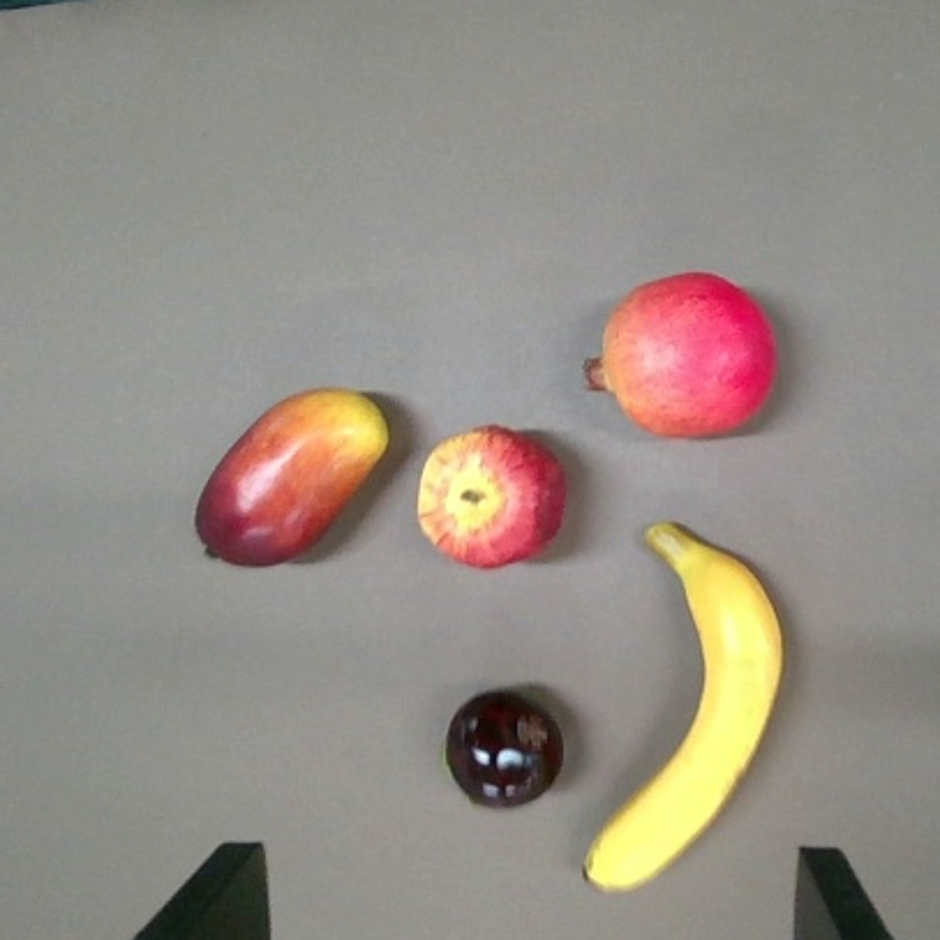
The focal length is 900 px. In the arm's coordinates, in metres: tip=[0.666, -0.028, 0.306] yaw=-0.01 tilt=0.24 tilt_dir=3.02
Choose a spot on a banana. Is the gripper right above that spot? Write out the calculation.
Banana: pixel (707, 707)
Spot straight below the gripper: (699, 649)
Gap right in the image ~ 0.003 m
Gap up in the image ~ -0.029 m
Image right, in the arm's axes = (cos(yaw), sin(yaw)) = (cos(-0.01), sin(-0.01)) = (1.000, -0.010)
Image up, in the arm's axes = (-sin(yaw), cos(yaw)) = (0.010, 1.000)
Move = gap right * image right + gap up * image up = 0.003 * (1.000, -0.010) + (-0.029) * (0.010, 1.000) = (0.003, -0.029) m
Goal = tip + move = (0.666, -0.028) + (0.003, -0.029) = (0.669, -0.057) m
Distance to move = sqrt(0.003**2 + (-0.029)**2) = 0.029 m
Lined up (within 0.02 m)? 0.029 >= 0.02, so no
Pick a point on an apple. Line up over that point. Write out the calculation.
Apple: pixel (490, 495)
Spot straight below the gripper: (699, 649)
Gap right in the image ~ -0.091 m
Gap up in the image ~ 0.075 m
Image right, in the arm's axes = (cos(yaw), sin(yaw)) = (cos(-0.01), sin(-0.01)) = (1.000, -0.010)
Image up, in the arm's axes = (-sin(yaw), cos(yaw)) = (0.010, 1.000)
Move = gap right * image right + gap up * image up = -0.091 * (1.000, -0.010) + 0.075 * (0.010, 1.000) = (-0.090, 0.076) m
Goal = tip + move = (0.666, -0.028) + (-0.090, 0.076) = (0.576, 0.048) m
Distance to move = sqrt((-0.090)**2 + 0.076**2) = 0.118 m
Lined up already (within 0.02 m)? 0.118 >= 0.02, so no
